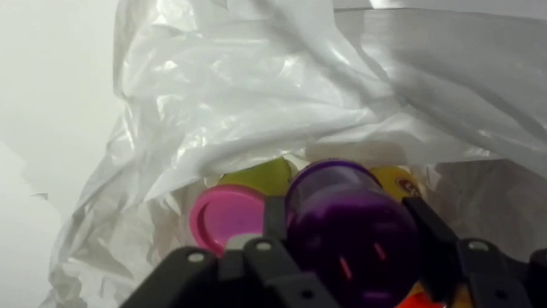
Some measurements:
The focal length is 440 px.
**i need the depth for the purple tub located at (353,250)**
That's 0.140 metres.

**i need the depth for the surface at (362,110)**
That's 0.187 metres.

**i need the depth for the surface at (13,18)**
That's 0.254 metres.

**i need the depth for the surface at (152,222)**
That's 0.220 metres.

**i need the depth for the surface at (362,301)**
That's 0.140 metres.

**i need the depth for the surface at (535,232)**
That's 0.241 metres.

